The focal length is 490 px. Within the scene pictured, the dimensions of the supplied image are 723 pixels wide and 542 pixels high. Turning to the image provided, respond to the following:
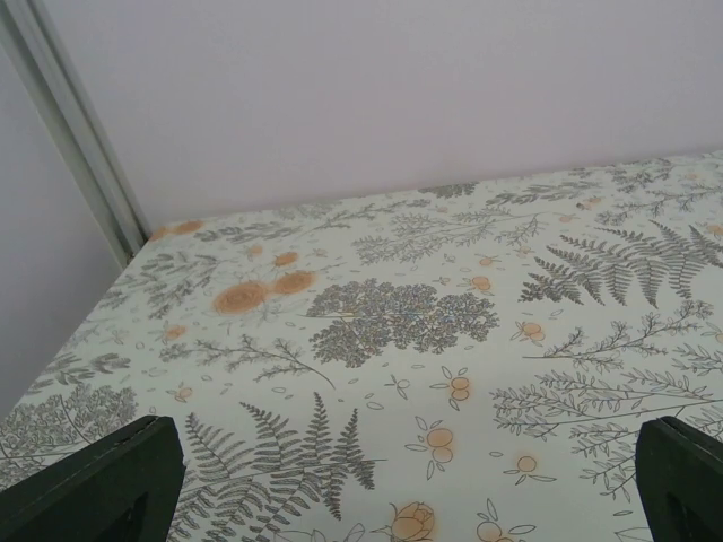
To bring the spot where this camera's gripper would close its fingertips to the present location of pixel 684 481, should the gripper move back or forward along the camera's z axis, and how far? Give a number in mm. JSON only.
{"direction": "back", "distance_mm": 21}

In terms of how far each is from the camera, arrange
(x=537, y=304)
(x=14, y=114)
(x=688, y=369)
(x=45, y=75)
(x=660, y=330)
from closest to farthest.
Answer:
1. (x=688, y=369)
2. (x=660, y=330)
3. (x=537, y=304)
4. (x=14, y=114)
5. (x=45, y=75)

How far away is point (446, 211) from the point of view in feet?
1.424

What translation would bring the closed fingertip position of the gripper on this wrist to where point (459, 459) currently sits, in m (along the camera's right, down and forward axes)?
(0.037, 0.054, 0.132)

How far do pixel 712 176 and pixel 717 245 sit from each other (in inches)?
4.75

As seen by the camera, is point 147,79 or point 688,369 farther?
point 147,79

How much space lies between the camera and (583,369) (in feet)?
0.839

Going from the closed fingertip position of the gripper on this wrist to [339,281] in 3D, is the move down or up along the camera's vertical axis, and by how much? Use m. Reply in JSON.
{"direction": "up", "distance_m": 0.026}

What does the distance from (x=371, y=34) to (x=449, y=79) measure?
0.077 meters

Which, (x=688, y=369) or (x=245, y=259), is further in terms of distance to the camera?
(x=245, y=259)

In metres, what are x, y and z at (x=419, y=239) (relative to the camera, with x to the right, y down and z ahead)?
(0.049, -0.026, 0.402)

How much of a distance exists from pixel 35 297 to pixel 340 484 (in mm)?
295

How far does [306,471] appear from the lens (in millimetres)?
238

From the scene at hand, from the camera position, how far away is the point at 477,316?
308mm

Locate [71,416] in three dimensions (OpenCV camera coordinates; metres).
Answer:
(-0.170, 0.086, 0.301)

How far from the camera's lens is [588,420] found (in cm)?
23.0

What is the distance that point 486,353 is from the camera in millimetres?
280

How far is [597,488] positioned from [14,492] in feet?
0.681

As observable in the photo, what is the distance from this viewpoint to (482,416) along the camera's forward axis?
0.244m

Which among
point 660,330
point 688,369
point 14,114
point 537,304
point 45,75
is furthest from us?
point 45,75

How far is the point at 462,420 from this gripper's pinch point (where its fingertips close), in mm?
161

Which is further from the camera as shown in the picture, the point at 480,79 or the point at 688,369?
the point at 480,79

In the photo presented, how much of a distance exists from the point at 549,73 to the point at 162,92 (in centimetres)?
34.3

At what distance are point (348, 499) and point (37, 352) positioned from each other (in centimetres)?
28.4

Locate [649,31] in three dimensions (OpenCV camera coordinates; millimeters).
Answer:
(245, -204, 394)

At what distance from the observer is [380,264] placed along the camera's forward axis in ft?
1.245

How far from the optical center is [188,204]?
50.9cm
